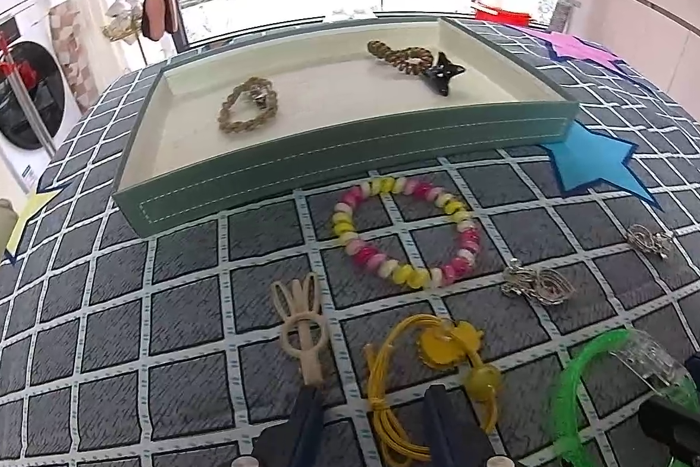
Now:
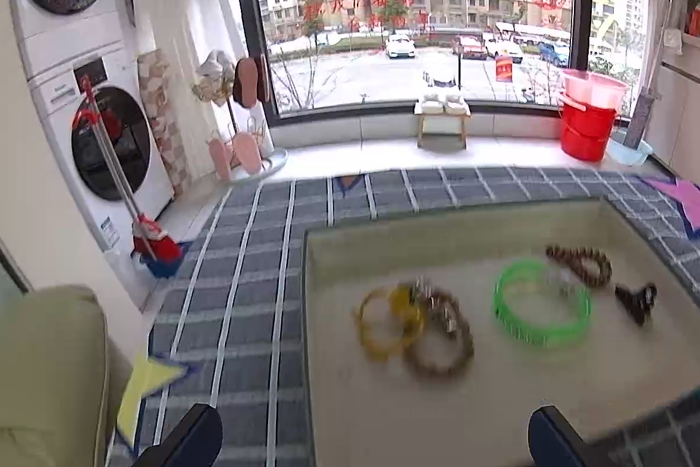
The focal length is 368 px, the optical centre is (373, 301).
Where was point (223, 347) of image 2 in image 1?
[91, 163]
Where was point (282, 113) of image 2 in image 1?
[192, 43]
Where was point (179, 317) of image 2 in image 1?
[63, 160]
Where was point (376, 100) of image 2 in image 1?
[285, 21]
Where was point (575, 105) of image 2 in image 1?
[487, 10]
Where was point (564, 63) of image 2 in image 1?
out of view
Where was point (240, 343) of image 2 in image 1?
[104, 158]
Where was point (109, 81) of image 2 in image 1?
[23, 37]
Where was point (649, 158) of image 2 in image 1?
hidden
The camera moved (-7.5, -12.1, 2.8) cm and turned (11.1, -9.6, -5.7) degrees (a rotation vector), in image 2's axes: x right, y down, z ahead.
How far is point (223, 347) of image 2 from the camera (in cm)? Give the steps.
Same point in image 1: (91, 163)
Lens distortion: too large to triangulate
Estimated depth: about 25.2 cm
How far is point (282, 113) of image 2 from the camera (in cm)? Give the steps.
Same point in image 1: (192, 43)
Lens distortion: too large to triangulate
Estimated depth: about 181.1 cm
